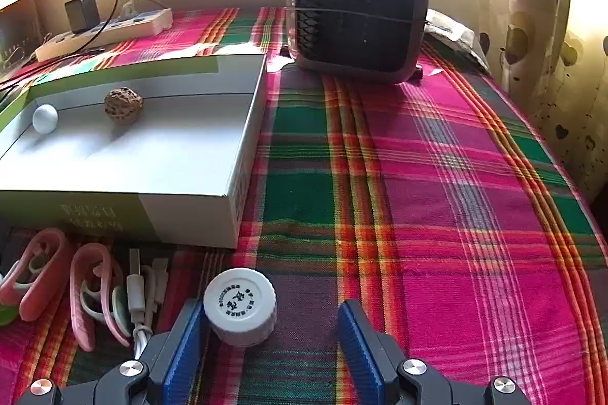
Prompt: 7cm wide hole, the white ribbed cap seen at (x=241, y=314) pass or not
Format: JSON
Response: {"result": true}

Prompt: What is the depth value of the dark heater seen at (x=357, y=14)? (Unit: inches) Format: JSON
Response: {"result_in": 7.9}

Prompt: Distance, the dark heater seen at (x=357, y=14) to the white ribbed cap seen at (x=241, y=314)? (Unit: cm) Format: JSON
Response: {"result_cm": 22.8}

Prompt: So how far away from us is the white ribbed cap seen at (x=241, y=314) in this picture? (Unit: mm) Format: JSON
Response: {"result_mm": 109}

